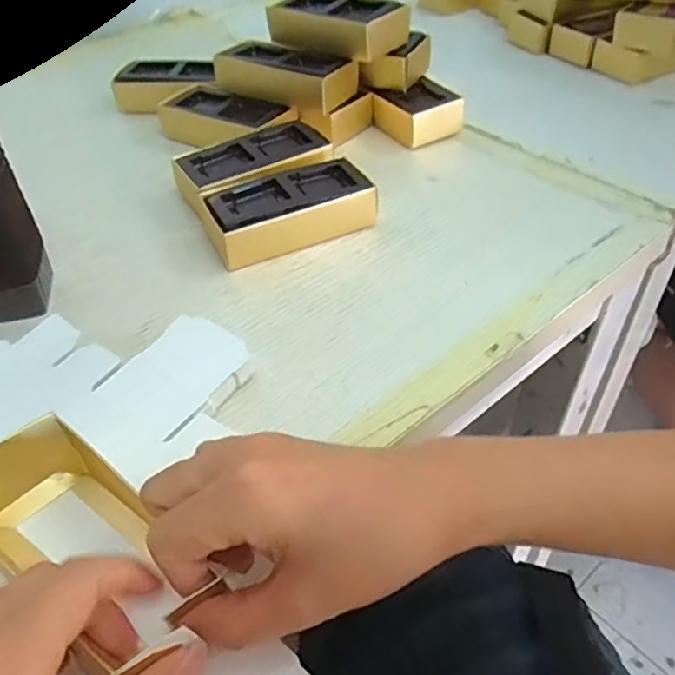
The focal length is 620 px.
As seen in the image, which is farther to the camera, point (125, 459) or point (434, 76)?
point (434, 76)

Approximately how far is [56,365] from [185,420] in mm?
86

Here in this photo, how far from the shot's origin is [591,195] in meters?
0.472

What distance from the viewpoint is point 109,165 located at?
55.1 cm

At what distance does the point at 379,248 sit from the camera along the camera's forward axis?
0.429m

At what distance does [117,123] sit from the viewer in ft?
2.003

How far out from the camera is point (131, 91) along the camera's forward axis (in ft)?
1.949

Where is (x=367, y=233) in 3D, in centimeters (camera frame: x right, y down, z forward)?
(2.1, -7.5, 44.1)

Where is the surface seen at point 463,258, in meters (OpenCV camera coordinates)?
(0.085, -0.053, 0.417)

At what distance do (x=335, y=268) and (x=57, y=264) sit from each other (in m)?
0.198

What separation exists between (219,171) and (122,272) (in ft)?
0.351

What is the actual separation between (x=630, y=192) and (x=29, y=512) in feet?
1.463

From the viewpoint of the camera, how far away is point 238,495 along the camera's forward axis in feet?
0.657

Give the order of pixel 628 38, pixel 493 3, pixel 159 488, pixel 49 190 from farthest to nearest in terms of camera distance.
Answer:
pixel 493 3 → pixel 628 38 → pixel 49 190 → pixel 159 488

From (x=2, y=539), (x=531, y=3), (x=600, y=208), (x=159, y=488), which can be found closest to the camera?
(x=159, y=488)

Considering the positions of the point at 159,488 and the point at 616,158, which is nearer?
the point at 159,488

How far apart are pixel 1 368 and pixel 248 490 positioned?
20.2cm

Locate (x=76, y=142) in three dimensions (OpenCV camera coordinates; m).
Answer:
(-0.250, -0.187, 0.589)

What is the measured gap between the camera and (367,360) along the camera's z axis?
348 millimetres

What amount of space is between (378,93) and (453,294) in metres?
0.239

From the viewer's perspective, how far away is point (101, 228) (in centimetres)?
46.9

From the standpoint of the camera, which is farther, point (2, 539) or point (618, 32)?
point (618, 32)

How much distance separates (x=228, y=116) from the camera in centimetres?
54.5
